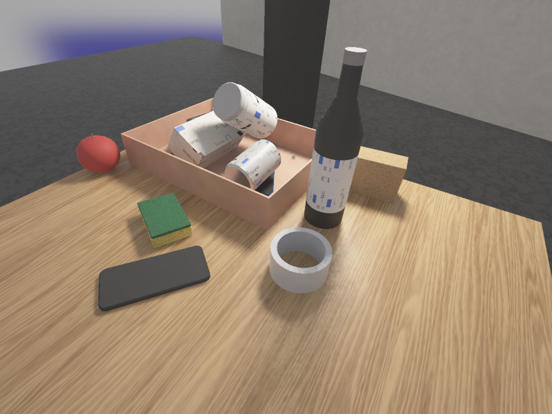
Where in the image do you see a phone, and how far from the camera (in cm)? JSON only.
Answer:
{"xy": [151, 277], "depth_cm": 45.0}

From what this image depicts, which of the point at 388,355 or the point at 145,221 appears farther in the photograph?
the point at 145,221

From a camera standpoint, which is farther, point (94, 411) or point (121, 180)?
point (121, 180)

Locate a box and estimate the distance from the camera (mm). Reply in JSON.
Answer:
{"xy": [378, 174], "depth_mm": 612}

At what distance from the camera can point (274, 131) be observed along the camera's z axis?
2.618ft

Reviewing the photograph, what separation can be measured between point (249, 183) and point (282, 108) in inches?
54.70

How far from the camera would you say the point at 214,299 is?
43.6cm

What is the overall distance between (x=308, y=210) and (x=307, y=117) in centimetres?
182.1

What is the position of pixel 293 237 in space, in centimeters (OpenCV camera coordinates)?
(2.9, 5.1, 49.5)

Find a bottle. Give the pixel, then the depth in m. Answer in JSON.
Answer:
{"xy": [336, 148], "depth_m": 0.458}

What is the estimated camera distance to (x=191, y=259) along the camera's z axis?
48.1 centimetres

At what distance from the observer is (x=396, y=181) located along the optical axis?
0.605 metres

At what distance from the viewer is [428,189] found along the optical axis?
688mm

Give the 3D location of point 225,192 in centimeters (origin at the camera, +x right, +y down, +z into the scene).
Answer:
(-9.5, -2.7, 56.5)

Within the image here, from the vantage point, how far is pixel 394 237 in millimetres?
558

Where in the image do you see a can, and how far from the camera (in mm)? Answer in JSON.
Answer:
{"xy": [254, 164], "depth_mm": 582}

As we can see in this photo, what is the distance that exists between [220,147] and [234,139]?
0.178ft

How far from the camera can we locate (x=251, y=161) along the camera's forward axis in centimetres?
58.2

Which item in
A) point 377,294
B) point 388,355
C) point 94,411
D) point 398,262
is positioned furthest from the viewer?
point 398,262

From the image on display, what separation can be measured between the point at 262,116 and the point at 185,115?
255mm

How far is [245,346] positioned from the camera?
38.5 cm
